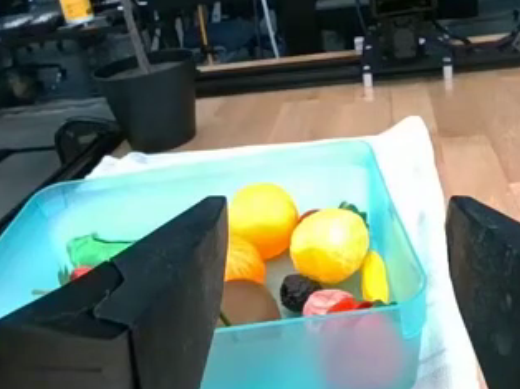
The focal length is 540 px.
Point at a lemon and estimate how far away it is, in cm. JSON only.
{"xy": [328, 240], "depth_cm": 32.4}
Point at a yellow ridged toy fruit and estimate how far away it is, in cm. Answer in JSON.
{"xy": [373, 268], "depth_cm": 32.2}
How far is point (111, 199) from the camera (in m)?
0.412
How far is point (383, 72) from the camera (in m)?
0.734
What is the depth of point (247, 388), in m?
0.258
